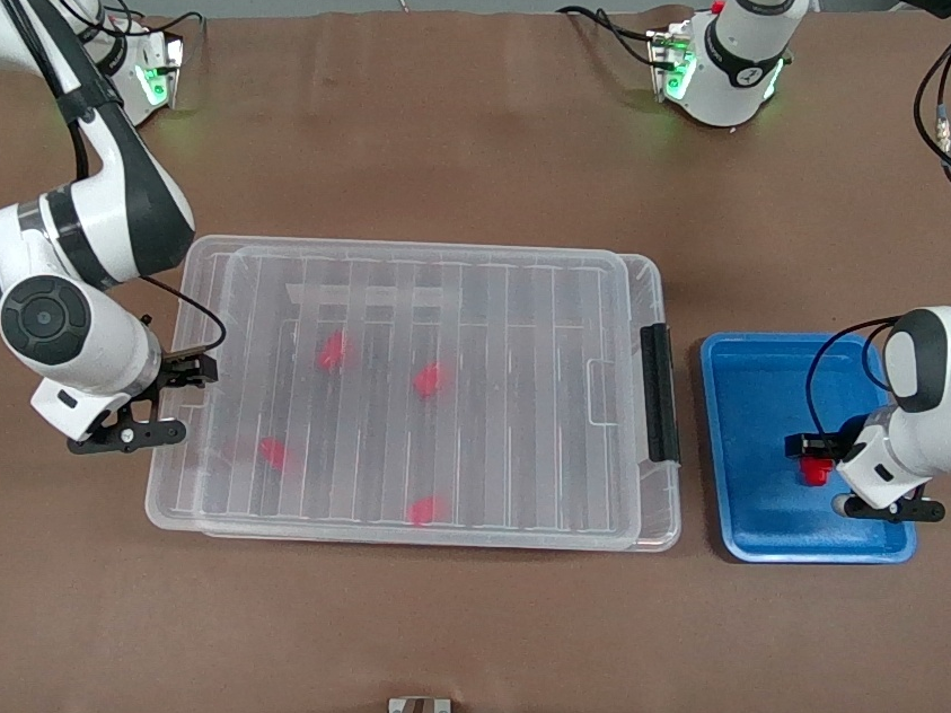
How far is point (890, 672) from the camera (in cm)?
97.3
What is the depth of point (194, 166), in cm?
128.1
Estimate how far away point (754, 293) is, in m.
1.174
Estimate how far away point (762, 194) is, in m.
1.236
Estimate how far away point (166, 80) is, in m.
1.339
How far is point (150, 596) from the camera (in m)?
1.028
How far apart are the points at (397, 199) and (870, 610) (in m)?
0.936
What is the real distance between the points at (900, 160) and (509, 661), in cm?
107.2
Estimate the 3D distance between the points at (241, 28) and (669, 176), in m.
0.841
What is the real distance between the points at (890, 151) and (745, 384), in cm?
53.0
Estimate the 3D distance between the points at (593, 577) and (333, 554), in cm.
37.1
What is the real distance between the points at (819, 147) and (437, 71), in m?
0.686
